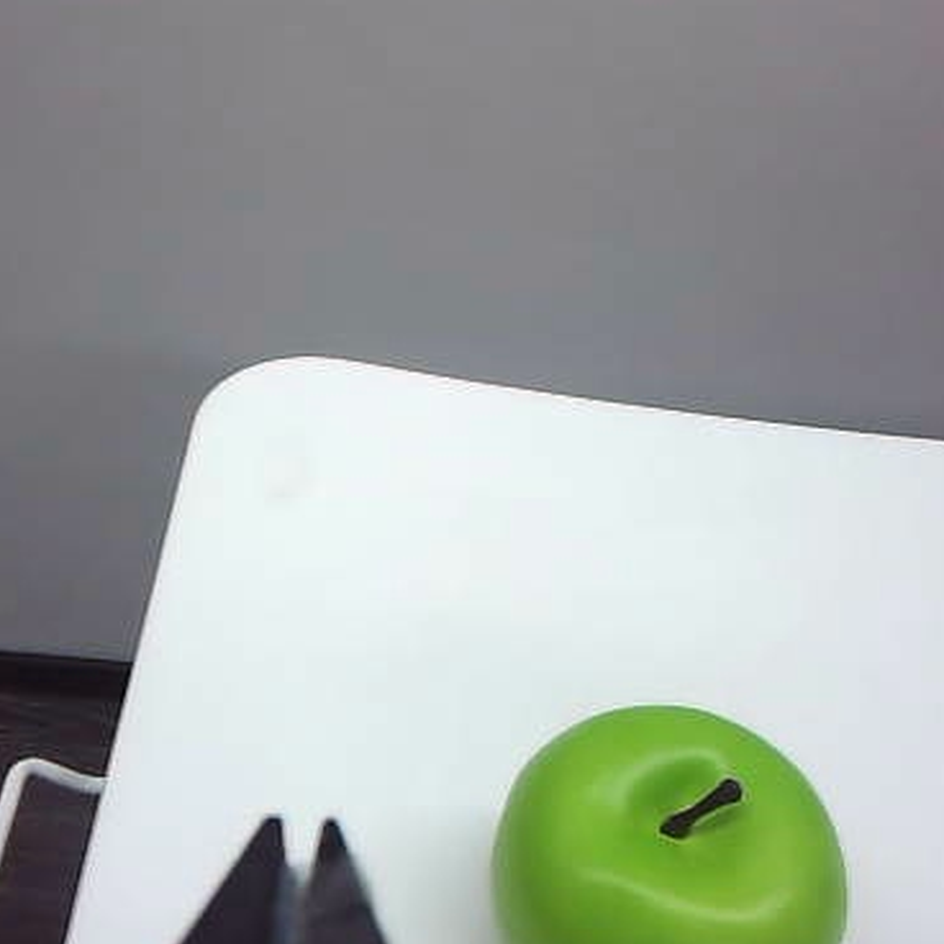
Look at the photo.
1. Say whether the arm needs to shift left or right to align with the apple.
Right
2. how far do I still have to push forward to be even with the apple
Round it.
Around 11 cm
